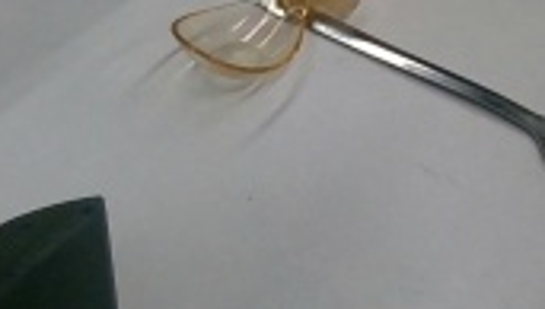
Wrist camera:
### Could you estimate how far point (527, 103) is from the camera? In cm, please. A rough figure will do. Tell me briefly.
18 centimeters or so.

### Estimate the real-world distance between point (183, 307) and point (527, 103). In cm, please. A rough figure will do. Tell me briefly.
Looks like 10 centimeters.

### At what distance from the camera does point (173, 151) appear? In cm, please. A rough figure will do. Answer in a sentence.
The camera is 17 centimeters from point (173, 151).

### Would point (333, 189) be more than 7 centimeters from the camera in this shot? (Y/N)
Y.

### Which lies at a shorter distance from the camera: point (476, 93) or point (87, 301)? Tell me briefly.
Point (87, 301), by the look of it.

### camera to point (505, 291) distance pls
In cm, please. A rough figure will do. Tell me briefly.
14 centimeters or so.

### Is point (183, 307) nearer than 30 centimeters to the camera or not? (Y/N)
Y.

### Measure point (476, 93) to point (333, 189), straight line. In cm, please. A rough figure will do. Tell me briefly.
Roughly 5 centimeters.

